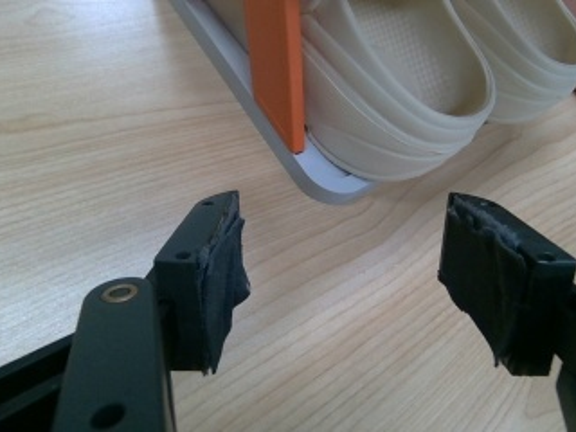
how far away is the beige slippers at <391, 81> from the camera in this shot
Depth: 0.159 metres.
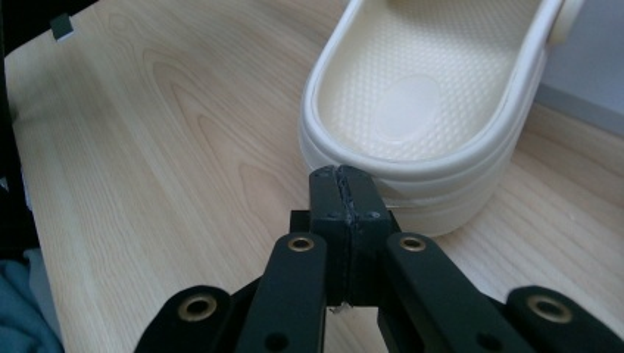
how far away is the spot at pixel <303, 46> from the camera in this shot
Depth: 0.240 metres.
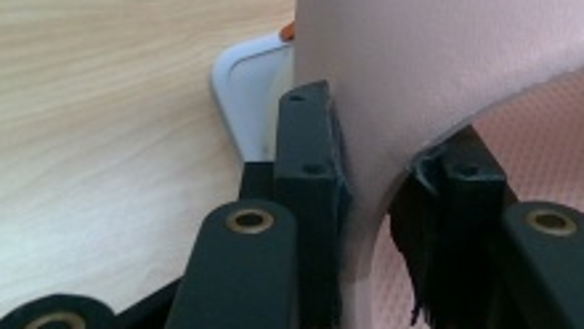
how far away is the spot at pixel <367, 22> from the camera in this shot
Depth: 0.097 metres.
